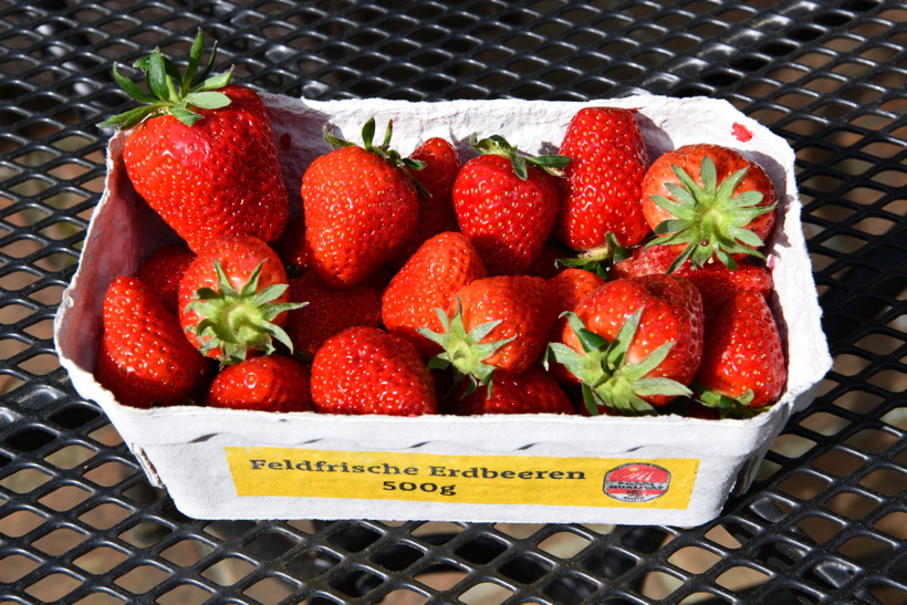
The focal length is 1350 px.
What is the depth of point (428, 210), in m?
0.387
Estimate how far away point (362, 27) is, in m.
0.472
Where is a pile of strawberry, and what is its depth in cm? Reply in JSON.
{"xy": [438, 271], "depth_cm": 35.7}
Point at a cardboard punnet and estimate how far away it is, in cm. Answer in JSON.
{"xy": [447, 444], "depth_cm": 32.8}
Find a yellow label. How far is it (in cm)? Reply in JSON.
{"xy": [462, 477], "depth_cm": 34.0}
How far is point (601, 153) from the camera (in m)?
0.379
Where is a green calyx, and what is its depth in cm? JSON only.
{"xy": [614, 369], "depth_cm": 33.1}
